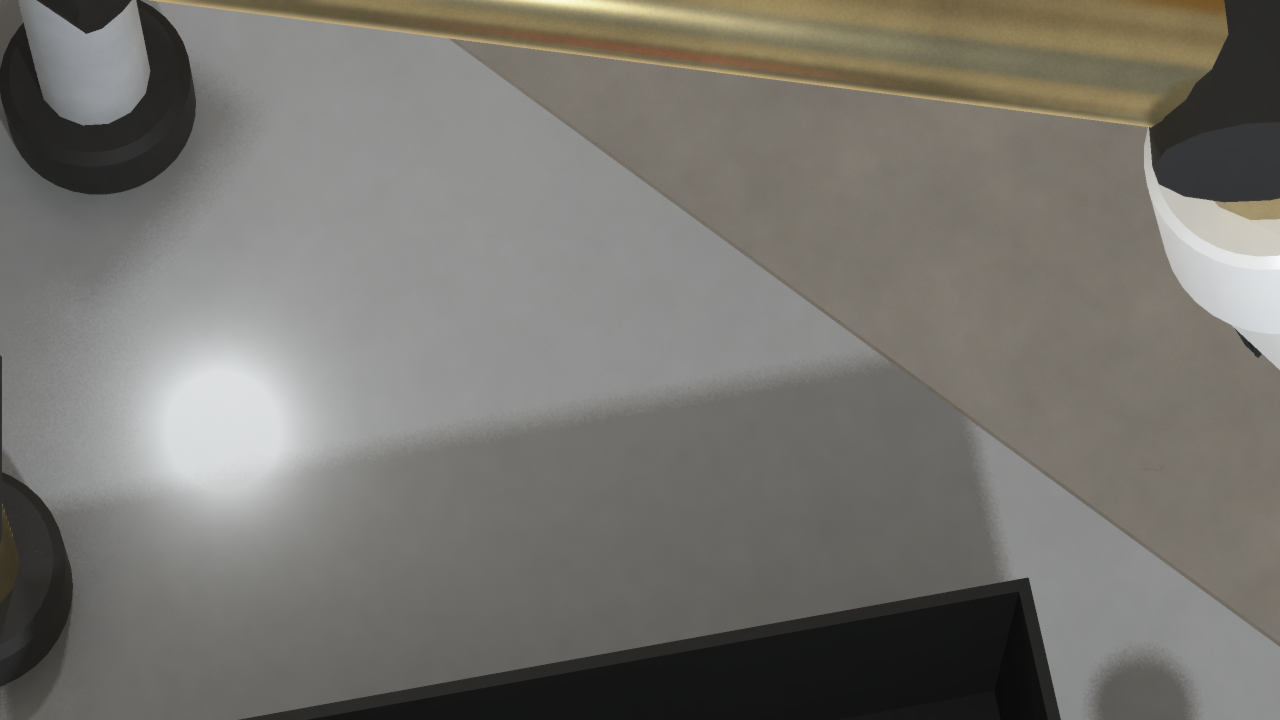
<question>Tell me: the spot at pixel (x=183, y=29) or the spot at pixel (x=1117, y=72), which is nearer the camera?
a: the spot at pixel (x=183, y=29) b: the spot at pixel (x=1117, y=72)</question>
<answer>b</answer>
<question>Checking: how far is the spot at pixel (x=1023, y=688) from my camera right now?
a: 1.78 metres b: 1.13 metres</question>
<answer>a</answer>
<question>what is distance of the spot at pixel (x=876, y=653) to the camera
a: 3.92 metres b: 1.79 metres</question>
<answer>b</answer>
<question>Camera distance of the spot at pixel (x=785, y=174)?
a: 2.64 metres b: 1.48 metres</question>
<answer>a</answer>
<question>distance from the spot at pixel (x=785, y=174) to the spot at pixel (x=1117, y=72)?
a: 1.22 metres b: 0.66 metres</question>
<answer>a</answer>
